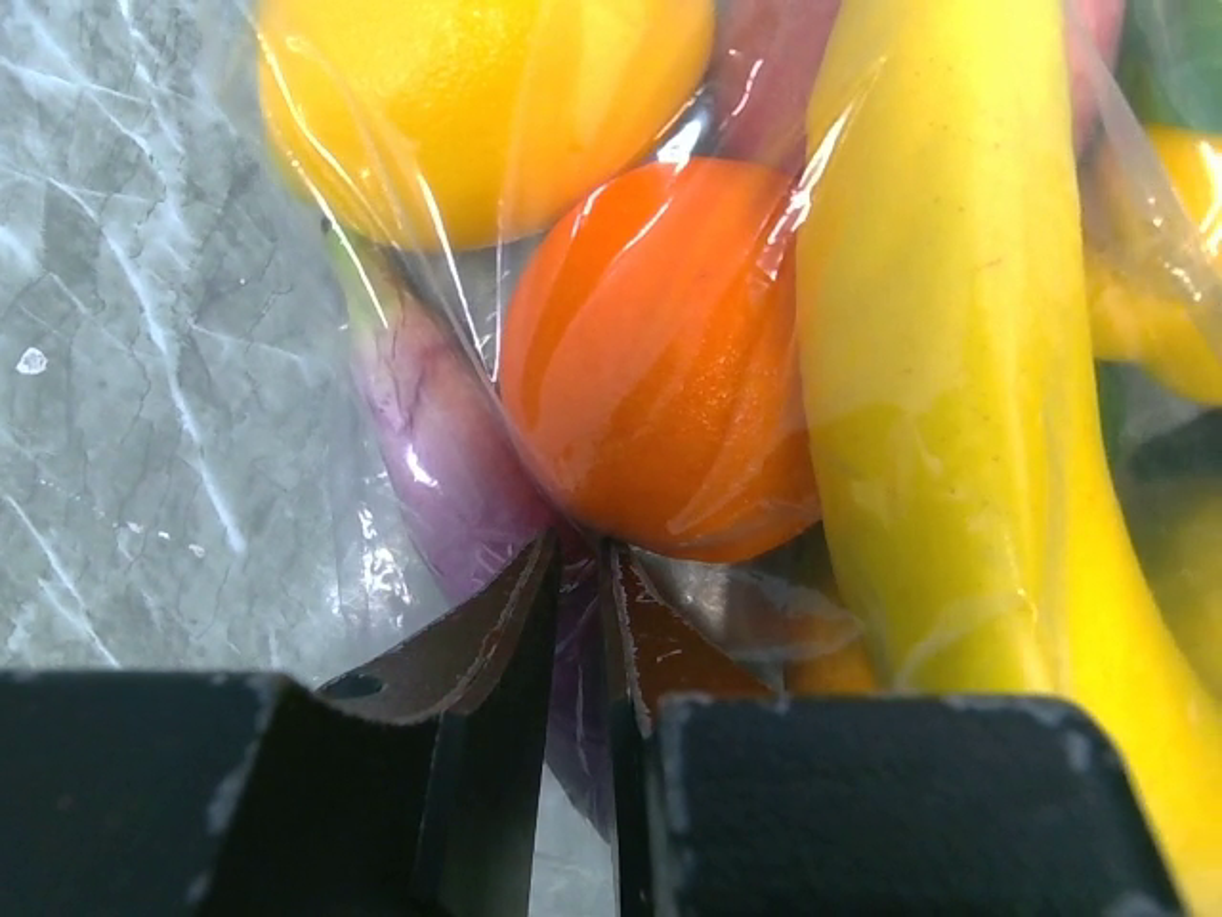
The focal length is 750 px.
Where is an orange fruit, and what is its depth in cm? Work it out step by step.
Position in the image: (652, 390)
Edge pixels: (635, 170), (669, 555)
Apparent size = √((669 − 635)² + (555 − 170)²) = 386 px
Real size ≈ 7.2 cm
Distance from the camera = focal length × real size / apparent size = 750 × 7.2 / 386 = 14.0 cm
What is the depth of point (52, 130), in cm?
17.4
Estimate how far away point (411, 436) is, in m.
0.166
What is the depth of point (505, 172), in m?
0.143
